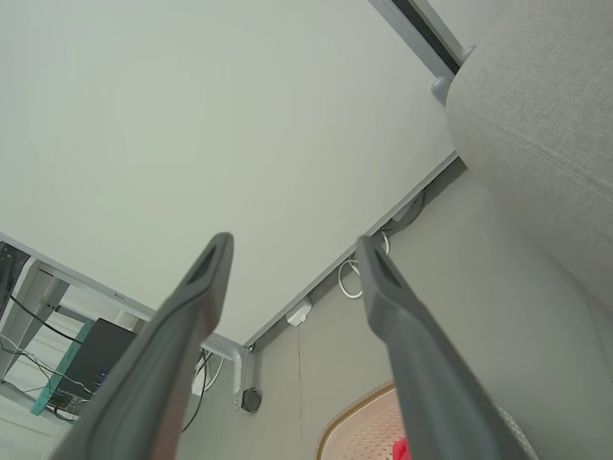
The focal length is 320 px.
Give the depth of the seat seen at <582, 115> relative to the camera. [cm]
Looks like 21.8 centimeters.
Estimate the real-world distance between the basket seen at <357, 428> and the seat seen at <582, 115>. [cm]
Approximately 49.7 centimeters.
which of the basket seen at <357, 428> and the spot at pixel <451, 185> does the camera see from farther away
The spot at pixel <451, 185> is deeper.
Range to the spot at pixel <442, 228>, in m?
0.750 meters or so.
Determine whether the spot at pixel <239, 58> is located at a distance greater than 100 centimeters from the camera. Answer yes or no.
No
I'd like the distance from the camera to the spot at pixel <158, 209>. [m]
Its depth is about 0.753 meters.
